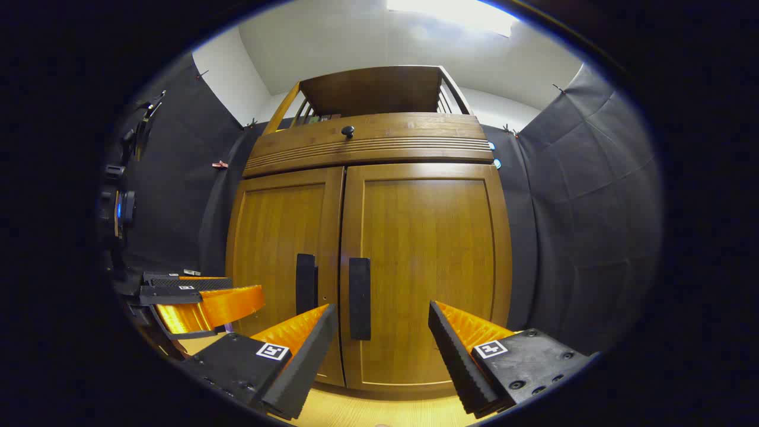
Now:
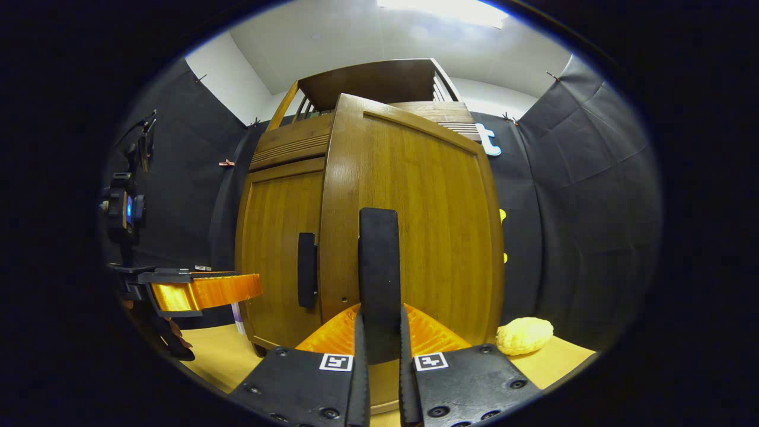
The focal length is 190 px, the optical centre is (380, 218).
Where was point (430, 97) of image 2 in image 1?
[435, 107]
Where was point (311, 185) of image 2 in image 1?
[310, 199]
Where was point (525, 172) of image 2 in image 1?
[523, 186]
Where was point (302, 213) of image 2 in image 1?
[300, 227]
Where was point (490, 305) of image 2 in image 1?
hidden
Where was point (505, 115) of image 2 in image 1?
[506, 127]
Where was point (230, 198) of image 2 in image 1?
[223, 201]
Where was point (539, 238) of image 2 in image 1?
[535, 252]
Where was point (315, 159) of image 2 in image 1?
[315, 170]
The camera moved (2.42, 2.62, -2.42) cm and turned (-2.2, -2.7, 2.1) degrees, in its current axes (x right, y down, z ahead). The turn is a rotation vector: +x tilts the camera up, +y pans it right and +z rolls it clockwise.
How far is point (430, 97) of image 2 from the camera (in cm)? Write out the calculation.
In image 1: (435, 107)
Lens distortion: too large to triangulate
Depth ≈ 70.1 cm
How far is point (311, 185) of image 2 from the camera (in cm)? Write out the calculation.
In image 1: (310, 199)
Lens distortion: small
With the camera's turn undone = (310, 199) rotated by (2.2, 2.7, -2.1) degrees = (319, 194)
Parallax in y = 194 − 185 = 9 px, too small to triangulate
Depth ≈ 36.1 cm
